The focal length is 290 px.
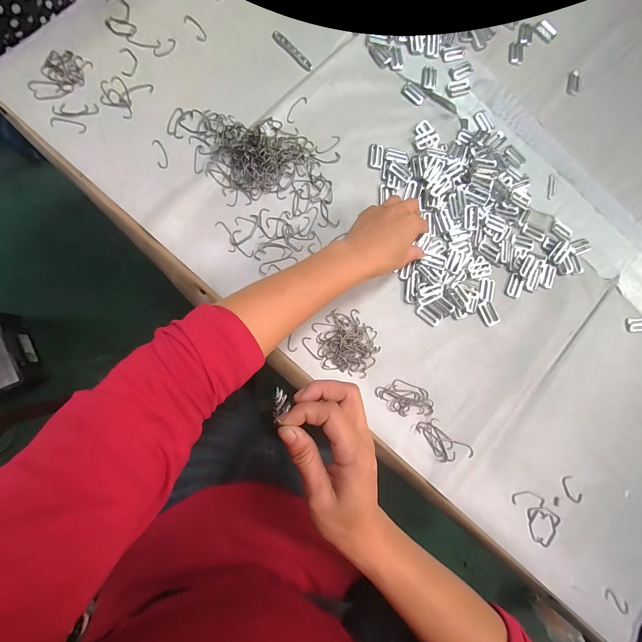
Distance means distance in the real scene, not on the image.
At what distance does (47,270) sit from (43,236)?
0.421 ft

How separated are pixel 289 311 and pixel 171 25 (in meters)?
0.427

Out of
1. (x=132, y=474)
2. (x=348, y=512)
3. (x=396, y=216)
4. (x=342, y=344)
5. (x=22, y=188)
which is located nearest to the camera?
(x=132, y=474)

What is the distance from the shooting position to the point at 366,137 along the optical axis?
39.5 cm

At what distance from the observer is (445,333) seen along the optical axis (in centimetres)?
38.2

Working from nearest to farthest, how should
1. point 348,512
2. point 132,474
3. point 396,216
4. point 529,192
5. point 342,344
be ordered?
point 132,474
point 348,512
point 396,216
point 342,344
point 529,192

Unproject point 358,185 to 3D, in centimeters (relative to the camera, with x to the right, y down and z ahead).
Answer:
(4.9, -17.8, 38.6)

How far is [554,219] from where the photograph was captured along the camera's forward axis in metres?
0.414

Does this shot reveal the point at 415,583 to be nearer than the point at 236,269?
Yes

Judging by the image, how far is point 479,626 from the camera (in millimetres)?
225

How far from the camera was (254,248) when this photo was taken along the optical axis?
0.360 m

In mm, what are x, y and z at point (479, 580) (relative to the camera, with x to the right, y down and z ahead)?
(626, 1026, 1161)

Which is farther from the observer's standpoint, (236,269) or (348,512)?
(236,269)

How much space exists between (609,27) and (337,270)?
0.630m

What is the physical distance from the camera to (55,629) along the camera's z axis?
118 millimetres

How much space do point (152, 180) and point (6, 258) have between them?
1.224 m

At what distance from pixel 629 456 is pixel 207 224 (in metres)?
0.633

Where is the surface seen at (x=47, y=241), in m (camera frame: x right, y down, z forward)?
(-1.032, -0.298, 1.108)

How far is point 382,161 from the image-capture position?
0.391m

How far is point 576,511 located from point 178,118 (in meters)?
0.716

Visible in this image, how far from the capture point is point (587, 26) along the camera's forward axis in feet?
1.486

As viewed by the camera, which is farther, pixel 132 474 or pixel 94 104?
pixel 94 104

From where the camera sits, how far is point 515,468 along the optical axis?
0.382 meters
